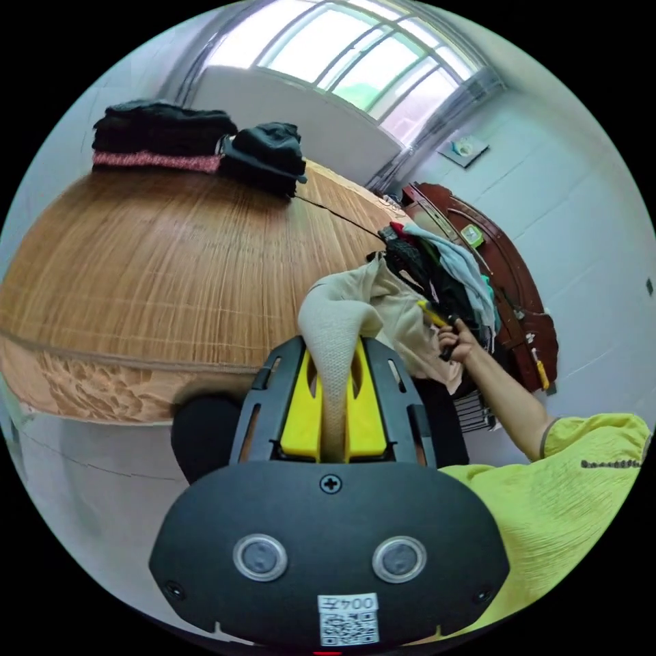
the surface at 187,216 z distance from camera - 39 cm
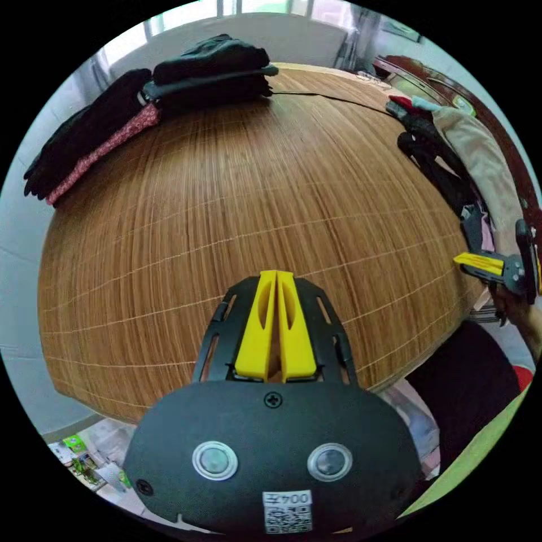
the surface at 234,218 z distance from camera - 22 cm
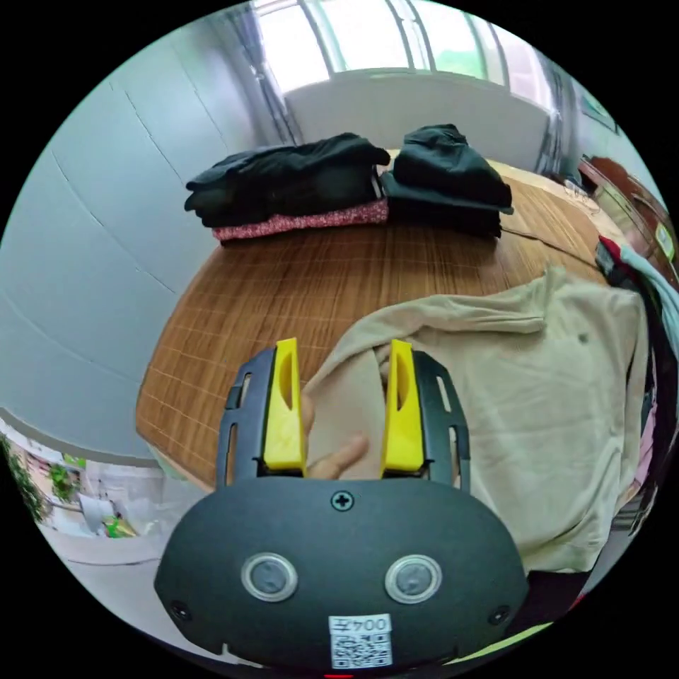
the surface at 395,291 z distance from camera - 43 cm
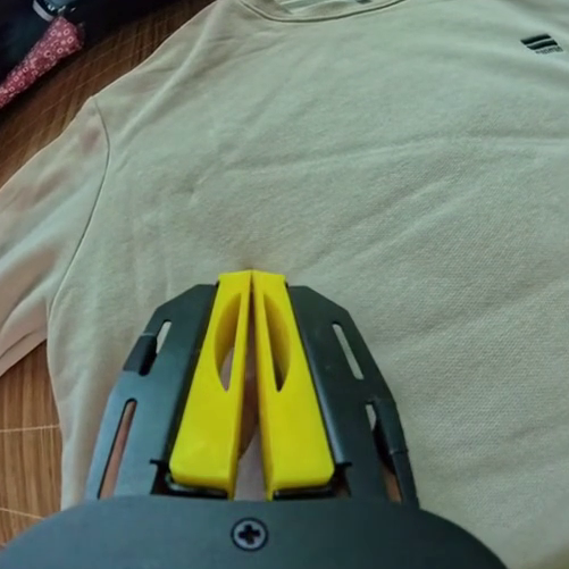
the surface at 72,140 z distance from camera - 28 cm
